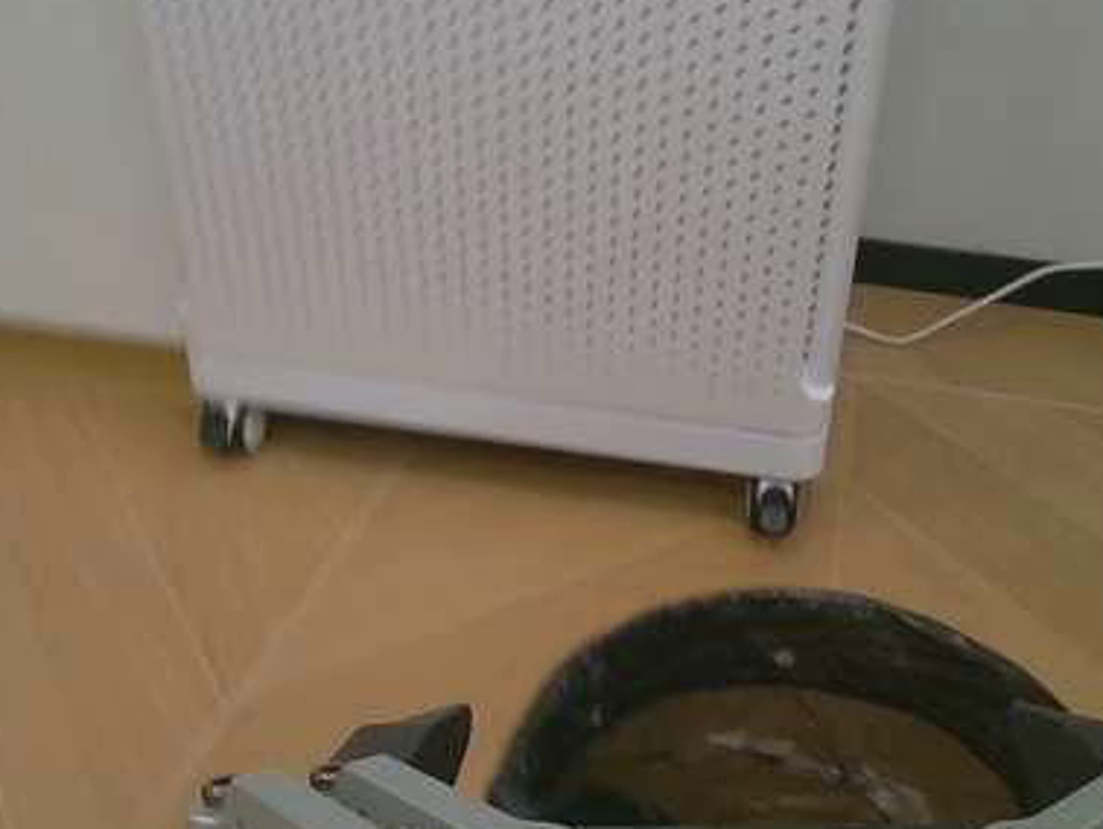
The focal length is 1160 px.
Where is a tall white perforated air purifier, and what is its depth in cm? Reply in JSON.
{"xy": [515, 24], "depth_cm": 80.6}
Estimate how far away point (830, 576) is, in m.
0.963
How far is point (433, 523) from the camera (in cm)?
99.6
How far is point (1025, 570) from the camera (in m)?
0.990
